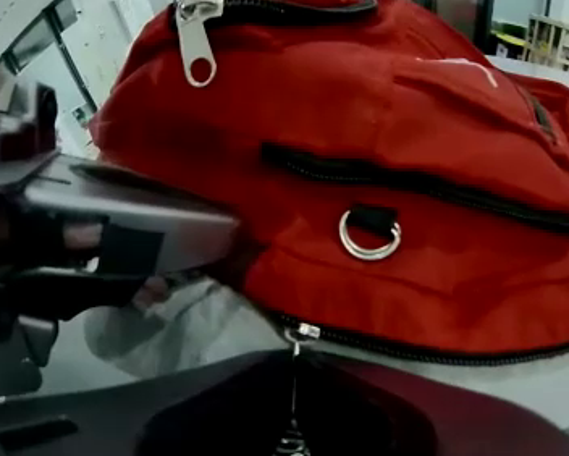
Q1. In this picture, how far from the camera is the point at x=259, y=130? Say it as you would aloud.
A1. One hundred ten millimetres

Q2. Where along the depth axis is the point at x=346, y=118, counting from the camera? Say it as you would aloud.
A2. One hundred two millimetres

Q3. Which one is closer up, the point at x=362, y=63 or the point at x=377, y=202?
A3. The point at x=362, y=63

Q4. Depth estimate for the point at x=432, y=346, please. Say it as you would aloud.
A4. Ninety-four millimetres

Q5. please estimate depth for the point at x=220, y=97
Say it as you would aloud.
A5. One hundred eight millimetres

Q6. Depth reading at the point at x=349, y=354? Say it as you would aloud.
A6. One hundred eight millimetres

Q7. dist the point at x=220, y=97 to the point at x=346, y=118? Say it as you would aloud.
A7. Sixty millimetres

